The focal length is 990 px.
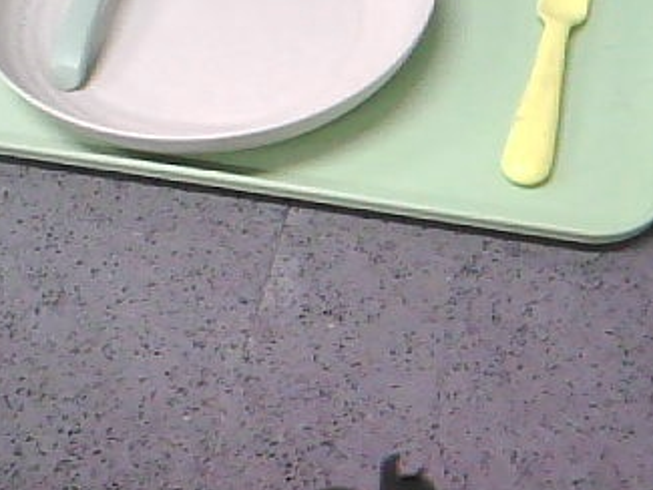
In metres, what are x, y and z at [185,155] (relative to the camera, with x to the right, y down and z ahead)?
(-0.064, -0.041, 0.458)

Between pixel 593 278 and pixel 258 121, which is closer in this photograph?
pixel 593 278

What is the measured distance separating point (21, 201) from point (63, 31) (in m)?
0.10

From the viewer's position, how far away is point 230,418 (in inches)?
14.89

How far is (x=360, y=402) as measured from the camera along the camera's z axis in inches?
14.95

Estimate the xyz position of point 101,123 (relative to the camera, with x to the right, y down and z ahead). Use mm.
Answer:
(-104, -56, 468)

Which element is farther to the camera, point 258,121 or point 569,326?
point 258,121

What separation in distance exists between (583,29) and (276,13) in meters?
0.16

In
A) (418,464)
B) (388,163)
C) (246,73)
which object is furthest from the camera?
(246,73)

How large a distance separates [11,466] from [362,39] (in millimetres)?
265

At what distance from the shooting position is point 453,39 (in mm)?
500

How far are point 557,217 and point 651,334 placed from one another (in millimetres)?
66

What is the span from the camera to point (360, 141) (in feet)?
1.51

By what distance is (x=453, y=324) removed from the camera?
1.310ft

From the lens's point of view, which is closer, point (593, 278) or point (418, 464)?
point (418, 464)

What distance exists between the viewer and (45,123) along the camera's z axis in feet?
1.56

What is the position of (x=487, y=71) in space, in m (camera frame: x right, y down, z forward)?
(0.079, -0.085, 0.486)

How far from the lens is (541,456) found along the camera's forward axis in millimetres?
362

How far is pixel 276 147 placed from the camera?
458mm

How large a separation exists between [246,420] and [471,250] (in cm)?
12.2

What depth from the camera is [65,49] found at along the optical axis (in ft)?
1.60

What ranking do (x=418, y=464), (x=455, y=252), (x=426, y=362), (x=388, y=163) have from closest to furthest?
(x=418, y=464), (x=426, y=362), (x=455, y=252), (x=388, y=163)

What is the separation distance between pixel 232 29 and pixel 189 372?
198 mm
